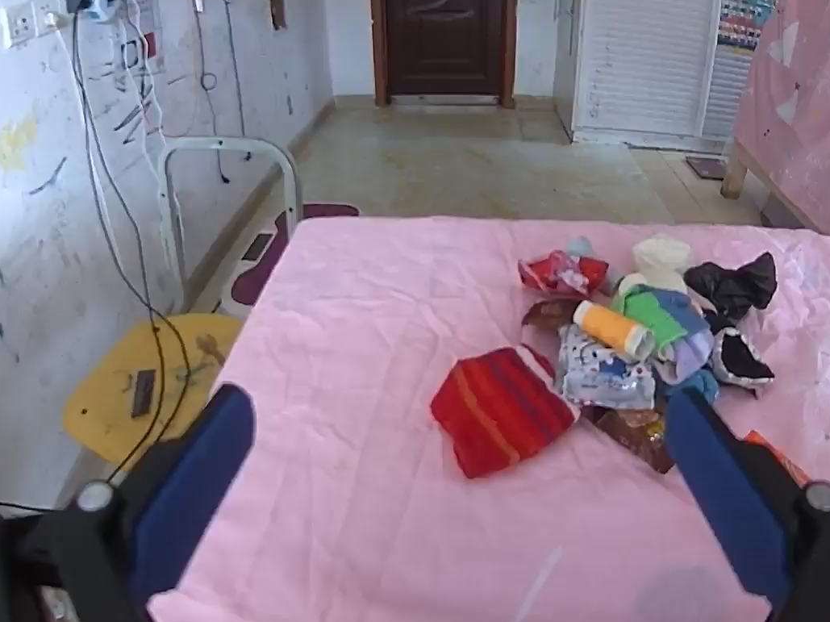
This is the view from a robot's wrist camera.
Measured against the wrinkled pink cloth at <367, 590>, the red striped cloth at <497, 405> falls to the right in the image.
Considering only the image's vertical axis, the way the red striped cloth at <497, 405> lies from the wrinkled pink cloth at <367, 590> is up.
